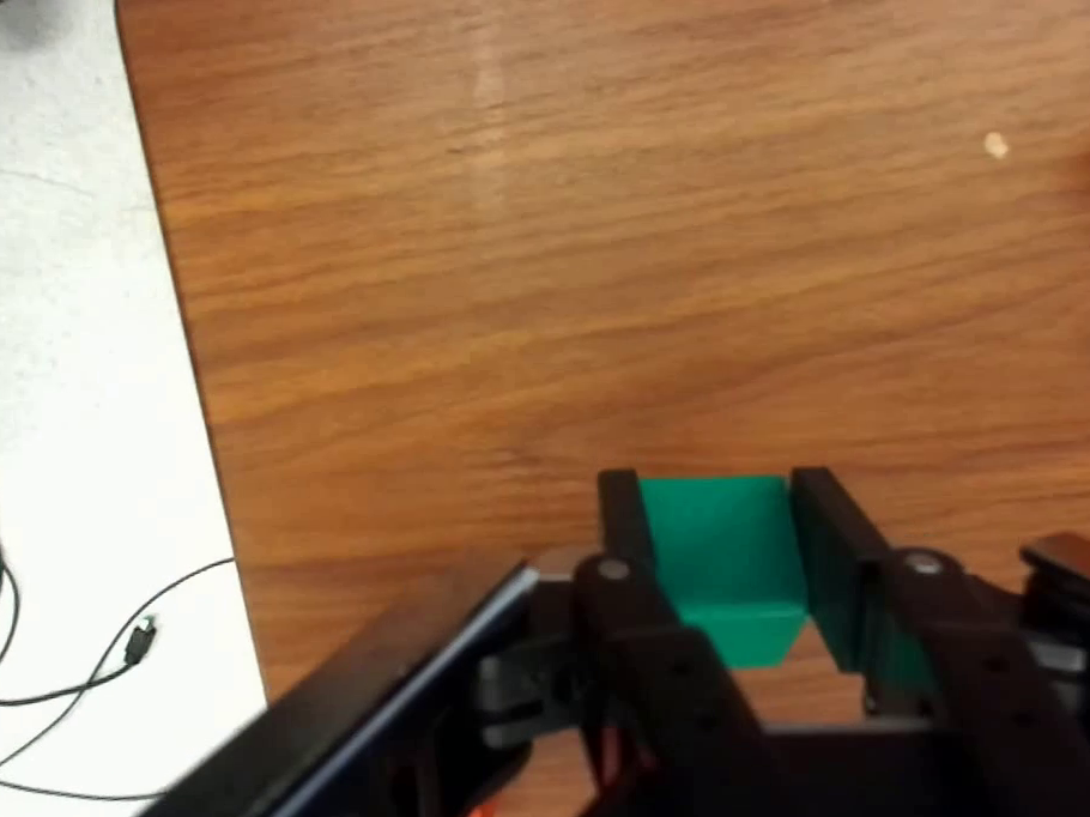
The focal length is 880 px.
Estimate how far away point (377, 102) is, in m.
0.199
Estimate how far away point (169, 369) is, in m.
1.012
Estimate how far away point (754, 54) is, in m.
0.190
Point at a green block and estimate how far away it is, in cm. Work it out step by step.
Position in the image: (719, 519)
Edge pixels: (712, 479), (747, 666)
Apparent size = sqrt((747 - 712)^2 + (666 - 479)^2) = 190 px
Actual size ≈ 3.6 cm
Distance = focal length * actual size / apparent size = 880 * 3.6 / 190 = 16.7 cm
